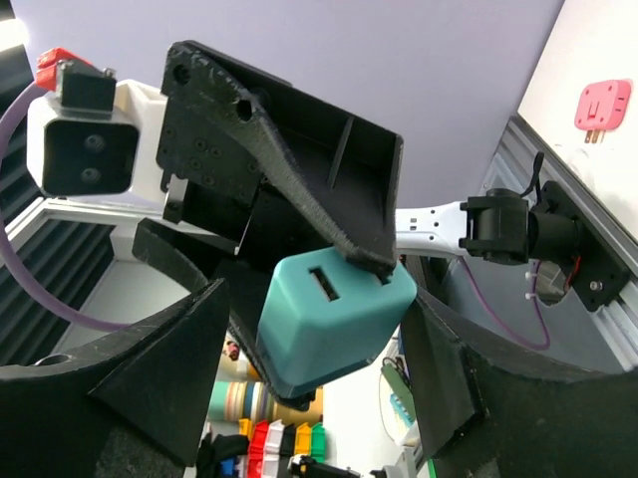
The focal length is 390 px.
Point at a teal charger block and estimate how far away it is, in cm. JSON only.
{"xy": [331, 316], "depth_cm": 10.1}
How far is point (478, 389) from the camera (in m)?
0.068
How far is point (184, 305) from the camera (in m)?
0.114
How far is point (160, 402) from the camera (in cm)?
8.8
